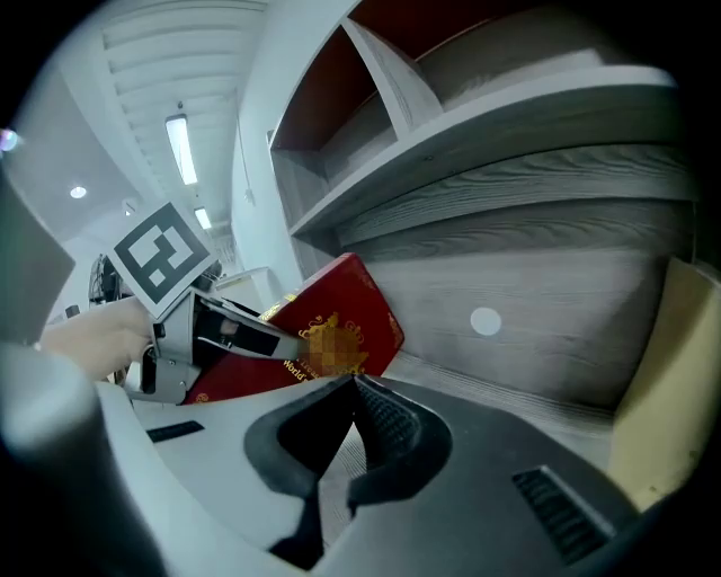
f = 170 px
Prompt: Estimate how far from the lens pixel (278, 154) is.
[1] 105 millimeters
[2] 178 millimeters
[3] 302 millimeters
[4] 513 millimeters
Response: 3

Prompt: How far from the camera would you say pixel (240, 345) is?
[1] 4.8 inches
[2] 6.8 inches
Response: 1

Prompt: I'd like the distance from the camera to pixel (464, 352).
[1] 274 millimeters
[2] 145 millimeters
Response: 1

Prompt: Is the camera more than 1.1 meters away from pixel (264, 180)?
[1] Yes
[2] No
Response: 2

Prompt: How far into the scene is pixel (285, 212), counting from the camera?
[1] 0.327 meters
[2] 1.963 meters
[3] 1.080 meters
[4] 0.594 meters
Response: 1

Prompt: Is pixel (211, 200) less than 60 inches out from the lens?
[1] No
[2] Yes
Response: 1

